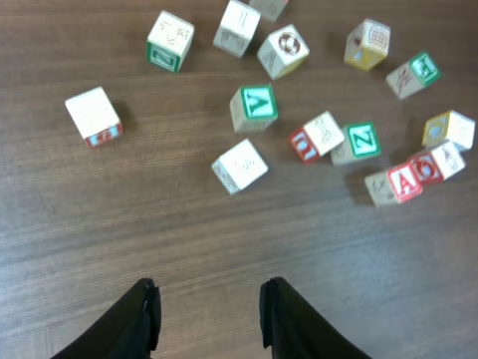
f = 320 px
Is the plain whitish cube @ (239, 23) down or up from the green-faced cube @ (252, 104), going by the image?
up

Given that the green-faced cube @ (252, 104) won't move, must the stray cube @ (170, 35) go left or right to reach it?
right

The plain whitish cube @ (239, 23) needs to end up where the stray cube @ (170, 35) is; how far left/right, up/down and forward/back should it go by the camera's axes? Use cm. Positive means right and up and forward.
[-5.7, -1.8, -1.7]

